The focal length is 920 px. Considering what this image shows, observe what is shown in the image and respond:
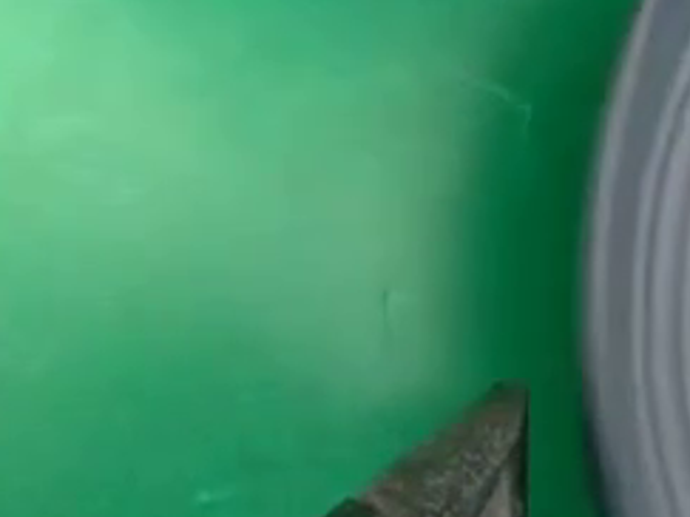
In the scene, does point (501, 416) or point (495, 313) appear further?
point (495, 313)

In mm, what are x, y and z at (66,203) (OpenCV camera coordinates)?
(-31, -6, 115)

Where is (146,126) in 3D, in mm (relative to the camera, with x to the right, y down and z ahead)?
(-22, -16, 117)

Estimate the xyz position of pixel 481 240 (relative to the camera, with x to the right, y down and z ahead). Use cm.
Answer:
(1.9, -0.3, 12.4)

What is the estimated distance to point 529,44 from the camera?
127 mm

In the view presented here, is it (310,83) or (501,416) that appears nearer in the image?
(501,416)

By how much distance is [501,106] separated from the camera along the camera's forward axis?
0.411 ft

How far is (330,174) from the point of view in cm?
12.1

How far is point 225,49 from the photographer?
0.12m

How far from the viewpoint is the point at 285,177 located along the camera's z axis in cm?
12.0

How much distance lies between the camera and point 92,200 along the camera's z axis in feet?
0.38

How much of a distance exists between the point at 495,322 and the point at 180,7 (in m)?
0.06

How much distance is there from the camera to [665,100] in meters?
0.12

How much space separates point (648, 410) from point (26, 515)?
75 mm

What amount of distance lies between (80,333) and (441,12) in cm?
6.0

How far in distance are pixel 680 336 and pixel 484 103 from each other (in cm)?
4.3

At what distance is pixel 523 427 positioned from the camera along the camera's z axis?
9.2 cm

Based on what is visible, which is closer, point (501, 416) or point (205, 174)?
point (501, 416)

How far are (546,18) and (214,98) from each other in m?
0.05

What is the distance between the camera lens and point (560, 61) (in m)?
0.13
